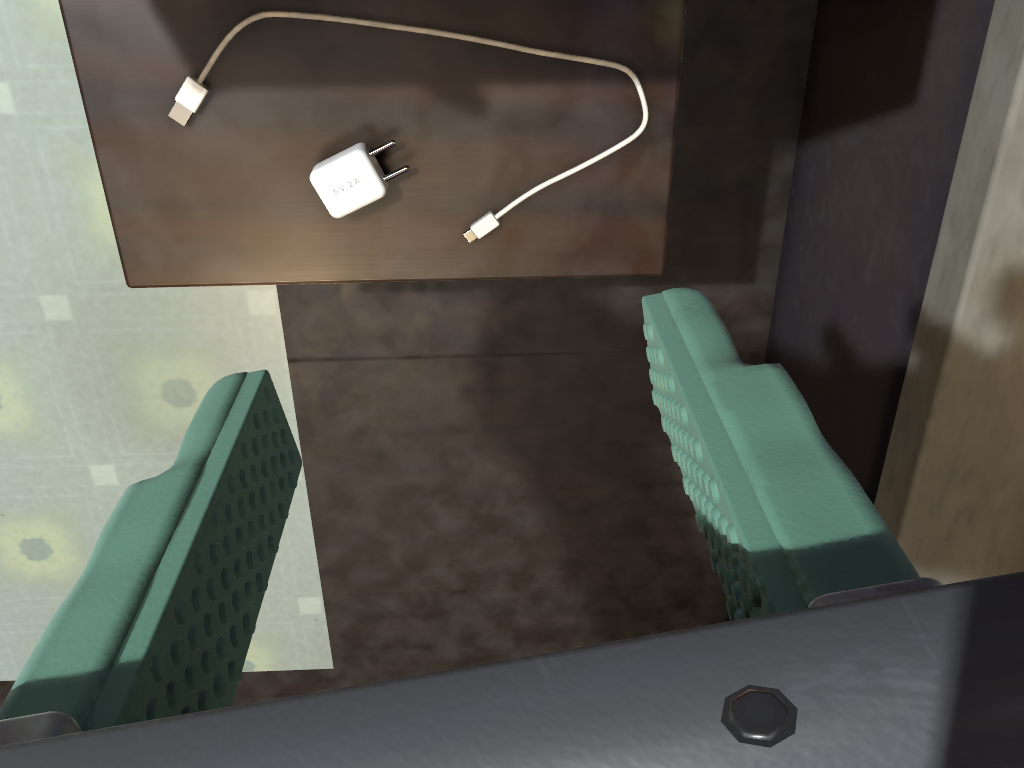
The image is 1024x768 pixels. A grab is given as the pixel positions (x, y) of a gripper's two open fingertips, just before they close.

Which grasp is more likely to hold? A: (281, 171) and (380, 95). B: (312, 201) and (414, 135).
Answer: B

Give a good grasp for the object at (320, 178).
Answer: [[340, 132], [384, 206]]

